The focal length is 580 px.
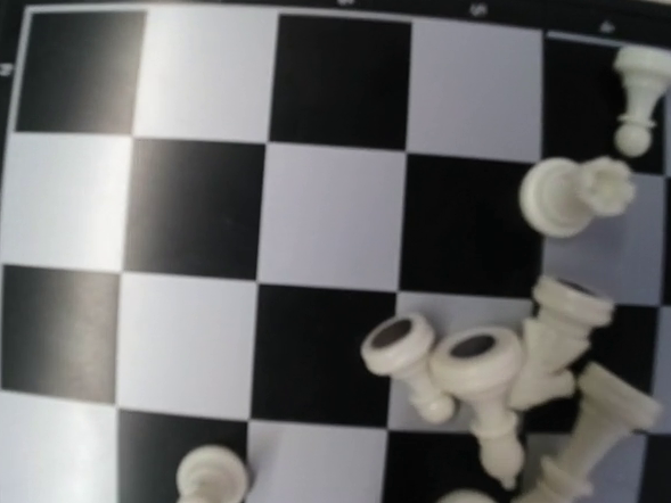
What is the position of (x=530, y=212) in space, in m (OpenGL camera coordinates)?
(0.043, 0.009, -0.125)

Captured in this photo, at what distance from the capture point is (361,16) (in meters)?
0.13

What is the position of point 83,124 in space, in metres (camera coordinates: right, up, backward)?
(-0.059, 0.030, -0.129)

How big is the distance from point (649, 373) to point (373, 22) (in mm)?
107

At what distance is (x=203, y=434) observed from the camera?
12.8 centimetres

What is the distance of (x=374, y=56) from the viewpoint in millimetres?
130

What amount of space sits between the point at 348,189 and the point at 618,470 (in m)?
0.10

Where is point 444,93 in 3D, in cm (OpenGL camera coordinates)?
(2.5, 3.6, -13.0)

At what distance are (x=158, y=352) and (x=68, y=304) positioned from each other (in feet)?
0.08

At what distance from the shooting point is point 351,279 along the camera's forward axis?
12.9cm

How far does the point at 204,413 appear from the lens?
12.8cm

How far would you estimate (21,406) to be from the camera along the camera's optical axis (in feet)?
0.42

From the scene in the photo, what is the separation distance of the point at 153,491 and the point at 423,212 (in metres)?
0.09

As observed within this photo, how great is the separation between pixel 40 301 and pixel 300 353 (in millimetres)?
63

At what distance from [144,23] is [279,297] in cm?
7.3

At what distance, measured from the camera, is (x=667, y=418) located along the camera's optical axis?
130mm

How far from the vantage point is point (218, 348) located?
12.9 centimetres

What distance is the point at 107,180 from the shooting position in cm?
12.9
